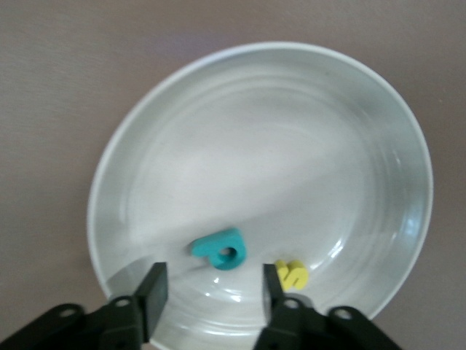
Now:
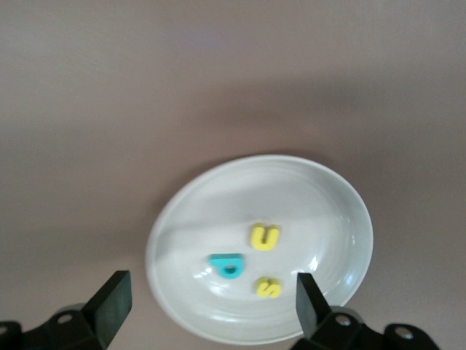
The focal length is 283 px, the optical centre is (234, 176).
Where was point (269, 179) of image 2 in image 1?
[257, 100]
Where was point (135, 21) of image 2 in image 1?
out of view
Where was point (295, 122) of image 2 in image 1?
[280, 7]
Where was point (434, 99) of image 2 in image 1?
out of view
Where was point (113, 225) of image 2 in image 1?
[37, 217]
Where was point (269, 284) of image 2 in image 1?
[289, 269]
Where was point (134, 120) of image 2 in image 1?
[29, 37]
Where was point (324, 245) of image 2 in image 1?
[358, 196]
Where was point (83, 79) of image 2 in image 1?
out of view
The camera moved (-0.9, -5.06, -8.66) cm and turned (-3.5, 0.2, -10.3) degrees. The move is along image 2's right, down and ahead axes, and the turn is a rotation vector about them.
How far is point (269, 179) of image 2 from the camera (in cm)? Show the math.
Same point in image 1: (257, 100)
Lens distortion: small
With the camera's turn undone = (257, 100) rotated by (3.5, -0.2, 10.3) degrees = (271, 87)
Shift in y = 87 − 179 = -92 px
Pixels from centre = 87 − 176 = -89 px
Depth = (focal length × move down − pixels from centre × move ahead) / shift = (283 × (-5.06) − (-89) × (-8.66)) / (-92) = (-1431.98 − 770.74) / (-92) = -2202.72 / (-92) = 23.9 cm
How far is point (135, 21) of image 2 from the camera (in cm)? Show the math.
Same point in image 1: out of view, so can't triangulate
Depth by eye ≈ 19.6 cm
